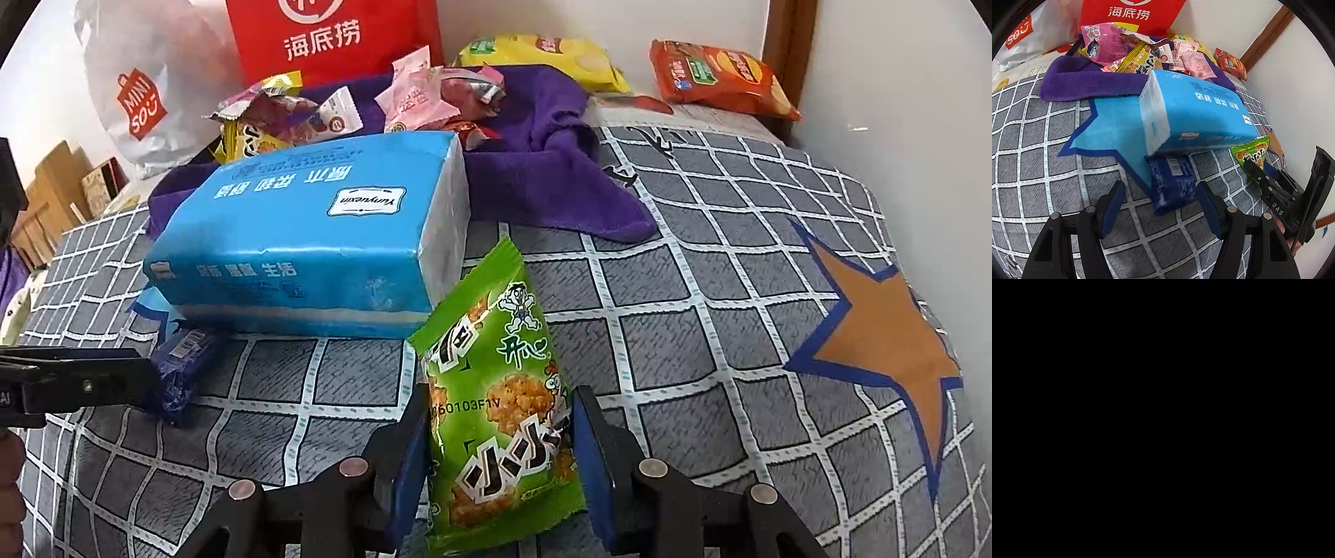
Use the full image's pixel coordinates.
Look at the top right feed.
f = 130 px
What's the actual width across the dark blue packet at 1172,184?
(A) 46mm (B) 101mm
A
Find the distance between the purple towel at 1082,79 and the camera.
(A) 180mm (B) 115mm
B
